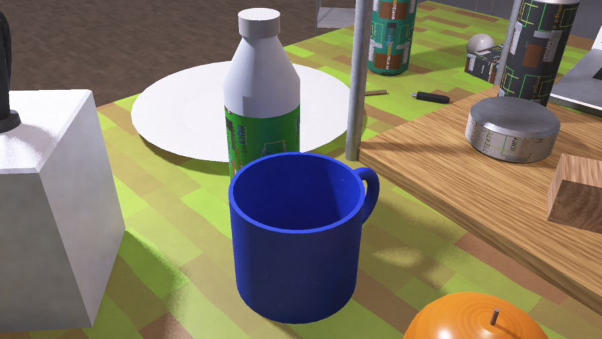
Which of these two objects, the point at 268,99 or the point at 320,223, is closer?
the point at 268,99

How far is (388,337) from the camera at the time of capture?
32.5cm

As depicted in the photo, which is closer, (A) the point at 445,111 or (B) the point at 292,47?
(A) the point at 445,111

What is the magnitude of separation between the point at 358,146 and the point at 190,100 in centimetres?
23.2

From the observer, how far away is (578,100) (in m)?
0.601

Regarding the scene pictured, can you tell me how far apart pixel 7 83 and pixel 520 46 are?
1.523 feet

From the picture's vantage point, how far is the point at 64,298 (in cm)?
31.0

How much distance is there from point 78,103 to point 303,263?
0.179 meters

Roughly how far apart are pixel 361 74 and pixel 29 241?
0.982 feet

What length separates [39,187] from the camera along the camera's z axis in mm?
262

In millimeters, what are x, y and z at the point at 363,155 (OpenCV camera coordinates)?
(63, -14, 494)

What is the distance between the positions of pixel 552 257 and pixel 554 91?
0.330 metres

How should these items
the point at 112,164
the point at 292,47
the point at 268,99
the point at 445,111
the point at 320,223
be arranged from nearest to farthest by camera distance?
the point at 268,99 → the point at 320,223 → the point at 112,164 → the point at 445,111 → the point at 292,47

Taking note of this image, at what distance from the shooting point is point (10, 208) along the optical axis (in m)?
0.269

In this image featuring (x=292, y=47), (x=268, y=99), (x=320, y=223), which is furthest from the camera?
(x=292, y=47)

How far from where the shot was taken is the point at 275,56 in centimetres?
35.8

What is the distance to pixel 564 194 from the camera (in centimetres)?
38.6

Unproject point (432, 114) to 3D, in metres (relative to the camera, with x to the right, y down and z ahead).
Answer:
(0.150, -0.062, 0.558)

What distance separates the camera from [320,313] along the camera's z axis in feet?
1.089

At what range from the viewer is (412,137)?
0.515m

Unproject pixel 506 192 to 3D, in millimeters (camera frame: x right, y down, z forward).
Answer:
(183, 21, 435)

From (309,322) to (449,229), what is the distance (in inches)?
6.10

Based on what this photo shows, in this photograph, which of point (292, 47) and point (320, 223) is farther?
point (292, 47)
